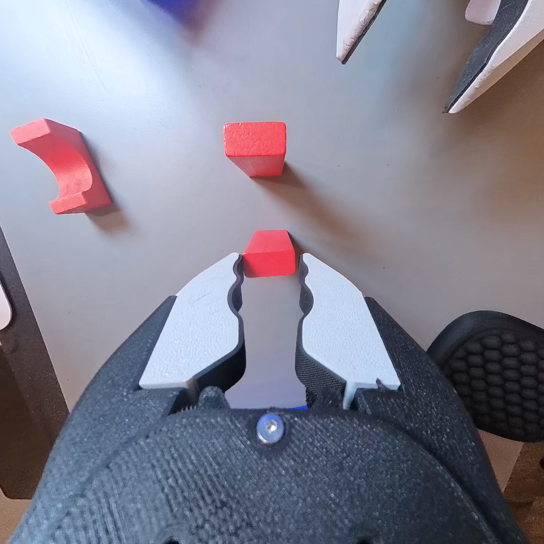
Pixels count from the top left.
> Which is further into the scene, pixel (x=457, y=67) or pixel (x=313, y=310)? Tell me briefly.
Ranking pixel (x=457, y=67) and pixel (x=313, y=310) by depth, the farther comes out as pixel (x=457, y=67).
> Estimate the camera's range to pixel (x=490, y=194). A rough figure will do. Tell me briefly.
From where the picture was taken, pixel (x=490, y=194) is about 0.20m away.
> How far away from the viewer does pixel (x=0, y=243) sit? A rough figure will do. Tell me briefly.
The z-distance from the camera to pixel (x=0, y=243) is 0.22m.
